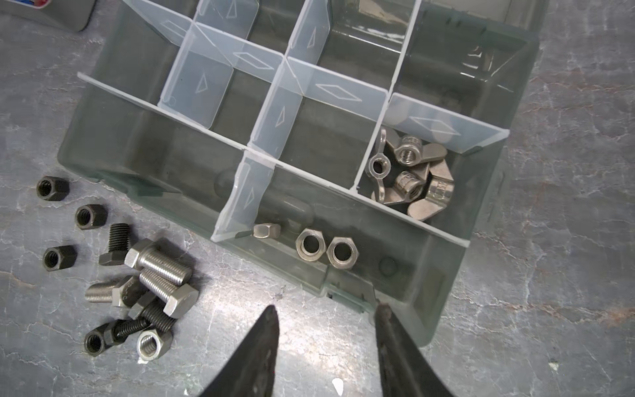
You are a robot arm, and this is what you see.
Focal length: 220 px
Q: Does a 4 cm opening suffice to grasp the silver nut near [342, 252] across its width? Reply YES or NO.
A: YES.
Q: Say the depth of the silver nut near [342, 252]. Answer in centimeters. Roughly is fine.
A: 18 cm, roughly.
